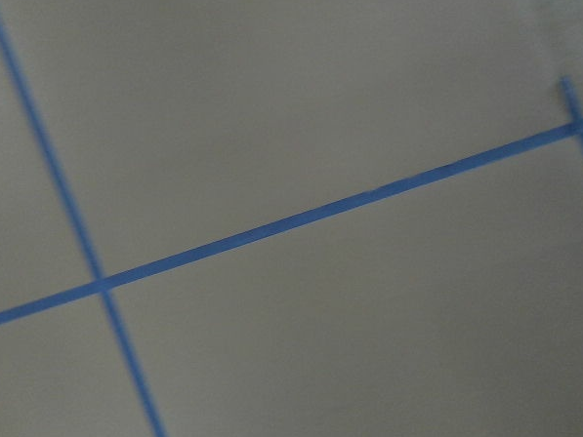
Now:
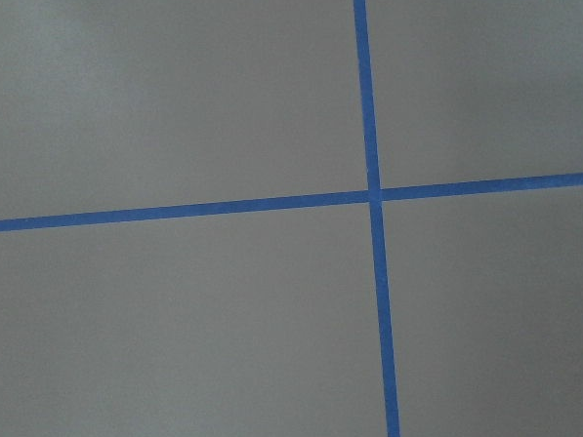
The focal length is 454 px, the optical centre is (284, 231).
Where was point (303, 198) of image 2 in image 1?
[38, 302]
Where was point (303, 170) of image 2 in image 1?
[31, 275]
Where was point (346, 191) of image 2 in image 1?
[76, 286]
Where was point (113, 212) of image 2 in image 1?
out of view
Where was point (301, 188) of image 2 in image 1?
[34, 293]
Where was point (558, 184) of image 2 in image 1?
[270, 232]
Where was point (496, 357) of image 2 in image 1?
[253, 409]
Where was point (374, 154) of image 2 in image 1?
[93, 244]
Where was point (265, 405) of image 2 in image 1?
out of view
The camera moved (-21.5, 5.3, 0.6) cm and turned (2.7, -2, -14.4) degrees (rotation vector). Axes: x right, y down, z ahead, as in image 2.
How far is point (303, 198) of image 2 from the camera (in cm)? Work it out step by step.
Match in image 1: (38, 302)
Lens distortion: small
Without the rotation = (38, 302) rotated by (-2.7, 2, 14.4) degrees = (44, 261)
Disparity in x = 44 - 303 = -259 px
Pixels from centre = 44 - 284 = -240 px
Depth = (focal length × move right - pixels from centre × move ahead) / disparity = (454 × (-21.5) - (-240) × 0.6) / (-259) = (-9761 - (-144)) / (-259) = -9617 / (-259) = 37.1 cm
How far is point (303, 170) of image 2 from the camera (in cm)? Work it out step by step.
Match in image 1: (31, 275)
Lens distortion: small
Without the rotation = (31, 275) rotated by (-2.7, 2, 14.4) degrees = (45, 234)
Disparity in x = 45 - 303 = -258 px
Pixels from centre = 45 - 284 = -239 px
Depth = (focal length × move right - pixels from centre × move ahead) / disparity = (454 × (-21.5) - (-239) × 0.6) / (-258) = (-9761 - (-143.4)) / (-258) = -9617.6 / (-258) = 37.3 cm
